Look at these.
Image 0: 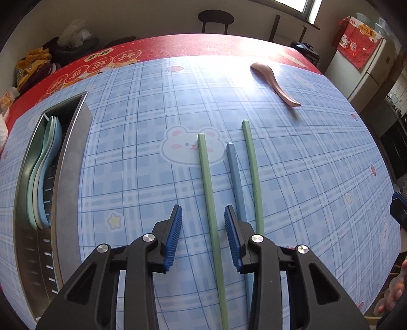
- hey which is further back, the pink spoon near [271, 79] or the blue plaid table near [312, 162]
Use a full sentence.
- When the pink spoon near [271, 79] and the blue plaid table near [312, 162] are compared by camera distance, the farther is the pink spoon.
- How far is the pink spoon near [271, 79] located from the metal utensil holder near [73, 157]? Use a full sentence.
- The real-world distance between the pink spoon near [271, 79] and the metal utensil holder near [73, 157] is approximately 12.3 inches.
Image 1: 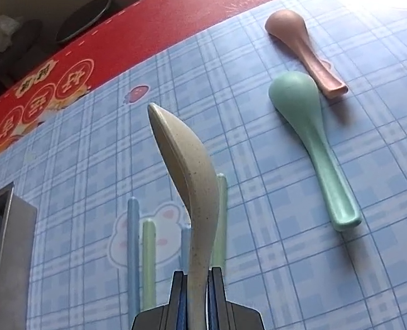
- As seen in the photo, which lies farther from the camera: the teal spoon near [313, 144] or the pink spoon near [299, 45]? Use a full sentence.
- Checking the teal spoon near [313, 144] against the pink spoon near [299, 45], the farther from the camera turns out to be the pink spoon.
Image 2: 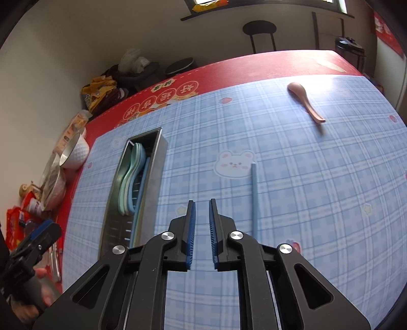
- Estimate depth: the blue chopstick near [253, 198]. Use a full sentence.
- The blue chopstick near [253, 198] appears at a camera distance of 7.8 inches.
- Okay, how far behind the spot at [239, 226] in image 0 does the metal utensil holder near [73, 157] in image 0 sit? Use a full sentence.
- The camera's distance to the metal utensil holder near [73, 157] in image 0 is greater than its distance to the spot at [239, 226] in image 0 by 1.2 inches.
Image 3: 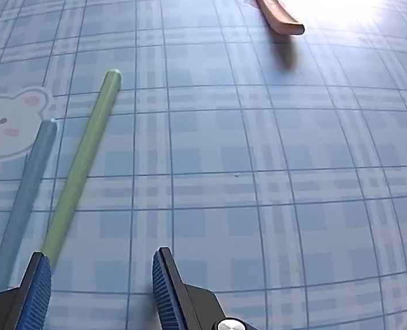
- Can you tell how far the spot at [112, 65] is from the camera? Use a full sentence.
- The spot at [112, 65] appears at a camera distance of 7.2 inches.
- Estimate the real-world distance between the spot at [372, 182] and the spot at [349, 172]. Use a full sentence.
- The distance of the spot at [372, 182] from the spot at [349, 172] is about 0.5 inches.
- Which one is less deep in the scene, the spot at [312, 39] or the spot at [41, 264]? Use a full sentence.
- The nearer to the camera, of the spot at [312, 39] and the spot at [41, 264], is the spot at [41, 264].
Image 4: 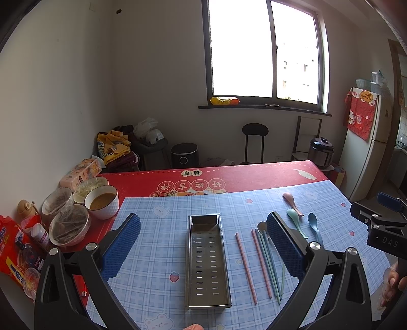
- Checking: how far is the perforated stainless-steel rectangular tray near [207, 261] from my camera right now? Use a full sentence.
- In this image, the depth of the perforated stainless-steel rectangular tray near [207, 261] is roughly 14.2 inches.
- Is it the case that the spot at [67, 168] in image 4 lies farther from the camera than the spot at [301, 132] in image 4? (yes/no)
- no
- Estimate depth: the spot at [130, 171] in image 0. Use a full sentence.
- The distance from the camera to the spot at [130, 171] in image 0 is 5.6 inches.
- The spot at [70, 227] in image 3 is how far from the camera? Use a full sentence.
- Along the camera's viewing axis, the spot at [70, 227] in image 3 is 5.2 inches out.
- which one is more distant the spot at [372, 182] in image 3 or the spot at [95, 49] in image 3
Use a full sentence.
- Of the spot at [372, 182] in image 3 and the spot at [95, 49] in image 3, the one farther from the camera is the spot at [95, 49] in image 3.
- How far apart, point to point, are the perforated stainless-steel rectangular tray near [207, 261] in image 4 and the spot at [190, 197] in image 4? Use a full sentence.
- The perforated stainless-steel rectangular tray near [207, 261] in image 4 and the spot at [190, 197] in image 4 sit about 10.9 inches from each other.
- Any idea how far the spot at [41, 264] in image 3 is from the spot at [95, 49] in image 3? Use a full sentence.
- In the real scene, the spot at [41, 264] in image 3 and the spot at [95, 49] in image 3 are separated by 5.2 inches, point to point.
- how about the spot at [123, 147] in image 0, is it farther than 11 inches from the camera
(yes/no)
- no
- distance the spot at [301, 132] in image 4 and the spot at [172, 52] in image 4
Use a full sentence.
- Measured point to point, the spot at [301, 132] in image 4 and the spot at [172, 52] in image 4 are 59.5 inches apart.
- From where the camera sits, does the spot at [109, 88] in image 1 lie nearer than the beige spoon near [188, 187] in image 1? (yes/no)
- no
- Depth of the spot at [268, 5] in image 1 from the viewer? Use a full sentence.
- Measured from the camera, the spot at [268, 5] in image 1 is 13.5 inches away.
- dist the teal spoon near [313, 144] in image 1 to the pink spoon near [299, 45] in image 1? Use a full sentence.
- A string stretched from the teal spoon near [313, 144] in image 1 to the pink spoon near [299, 45] in image 1 would measure 4.1 inches.
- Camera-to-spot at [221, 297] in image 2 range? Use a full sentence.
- The picture puts the spot at [221, 297] in image 2 at a depth of 5.7 inches.
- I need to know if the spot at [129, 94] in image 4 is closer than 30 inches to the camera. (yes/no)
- no
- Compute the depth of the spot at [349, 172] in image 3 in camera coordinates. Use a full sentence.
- The distance between the camera and the spot at [349, 172] in image 3 comes out to 6.1 inches.
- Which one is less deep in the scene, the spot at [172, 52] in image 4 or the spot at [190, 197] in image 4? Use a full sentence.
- When the spot at [172, 52] in image 4 and the spot at [190, 197] in image 4 are compared by distance to the camera, the closer is the spot at [190, 197] in image 4.
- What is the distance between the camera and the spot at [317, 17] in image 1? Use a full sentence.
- Looking through the camera, the spot at [317, 17] in image 1 is about 11.7 inches away.
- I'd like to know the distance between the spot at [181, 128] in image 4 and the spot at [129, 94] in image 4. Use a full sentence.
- Going straight from the spot at [181, 128] in image 4 to the spot at [129, 94] in image 4 covers 23.1 inches.
